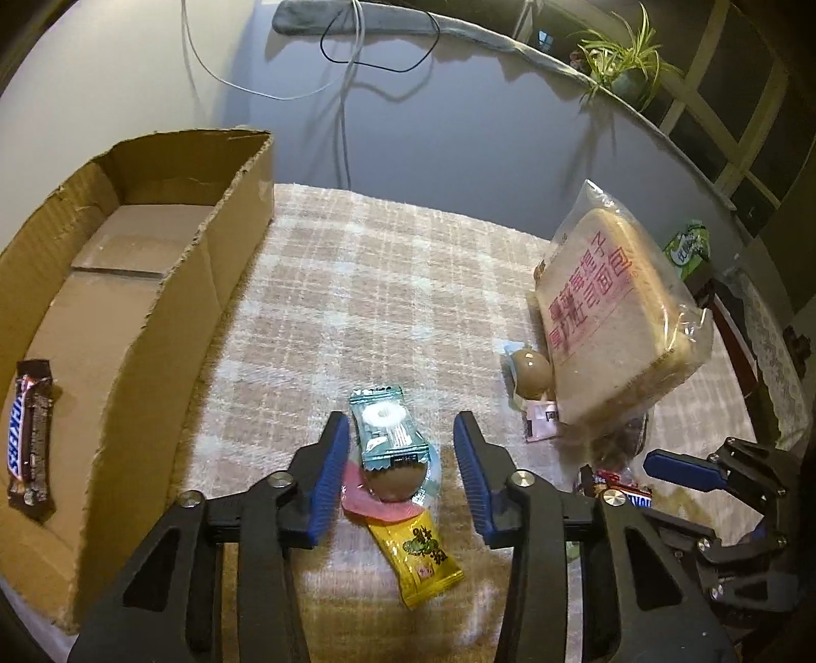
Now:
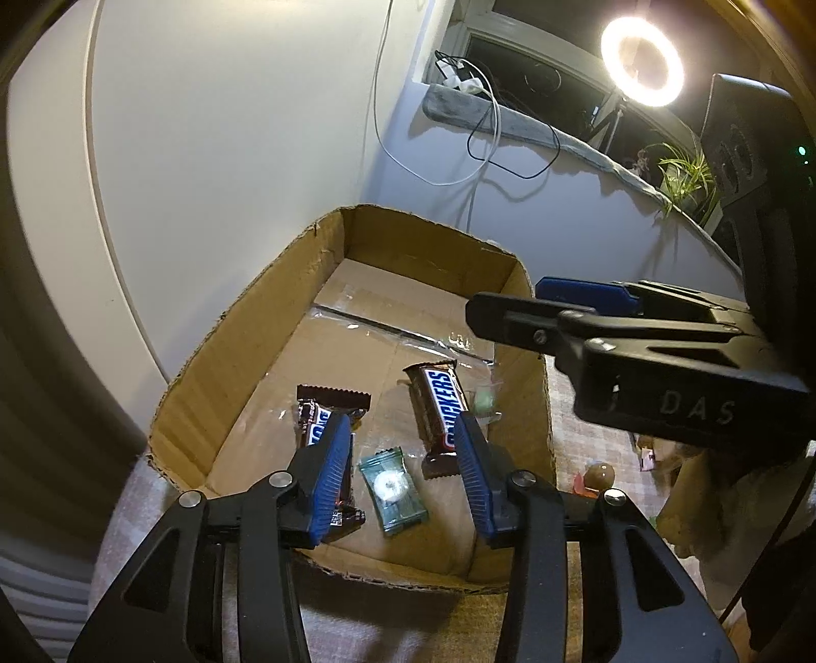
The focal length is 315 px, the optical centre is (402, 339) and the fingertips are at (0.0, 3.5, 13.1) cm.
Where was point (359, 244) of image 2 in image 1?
[131, 185]
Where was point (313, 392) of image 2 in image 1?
[26, 367]
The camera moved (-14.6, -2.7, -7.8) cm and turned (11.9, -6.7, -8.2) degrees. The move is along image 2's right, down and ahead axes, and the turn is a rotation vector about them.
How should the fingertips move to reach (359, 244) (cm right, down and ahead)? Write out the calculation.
Match in image 1: (131, 185)
Lens distortion: too large to triangulate
Depth ≈ 29.0 cm
Right of the camera ≈ -4.1 cm
Down from the camera ≈ -9.1 cm
Offset = (right, down, depth) - fingertips = (-4.1, -9.1, 29.0) - (0.0, 3.5, 13.1) = (-4.1, -12.6, 15.9) cm
Would closing now pinch that exact spot? no
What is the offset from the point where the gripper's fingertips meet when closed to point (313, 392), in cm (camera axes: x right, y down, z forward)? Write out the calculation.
Match in image 1: (26, 367)
Lens distortion: too large to triangulate
Depth ≈ 17.0 cm
Right of the camera ≈ -5.0 cm
Down from the camera ≈ 3.0 cm
Offset = (right, down, depth) - fingertips = (-5.0, 3.0, 17.0) - (0.0, 3.5, 13.1) = (-5.0, -0.5, 3.9) cm
Would closing now pinch that exact spot? no
